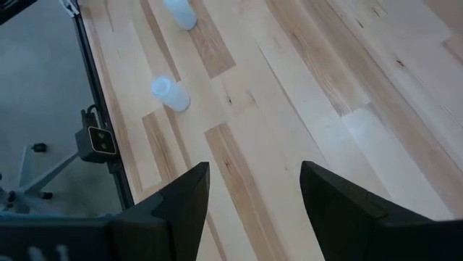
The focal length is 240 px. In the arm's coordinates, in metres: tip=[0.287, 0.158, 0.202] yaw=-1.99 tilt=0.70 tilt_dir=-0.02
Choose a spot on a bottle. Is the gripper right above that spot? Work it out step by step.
Bottle: pixel (168, 90)
Spot straight below the gripper: (293, 188)
Offset right in the picture ~ -0.150 m
Offset up in the picture ~ 0.127 m
Picture right, in the arm's axes = (cos(yaw), sin(yaw)) = (cos(-1.99), sin(-1.99)) = (-0.407, -0.913)
Picture up, in the arm's axes = (-sin(yaw), cos(yaw)) = (0.913, -0.407)
Move = offset right * picture right + offset up * picture up = -0.150 * (-0.407, -0.913) + 0.127 * (0.913, -0.407) = (0.177, 0.085) m
Goal = tip + move = (0.287, 0.158) + (0.177, 0.085) = (0.464, 0.243) m
Length of the move = sqrt(0.177**2 + 0.085**2) = 0.196 m
Lined up (within 0.02 m)? 0.196 >= 0.02, so no
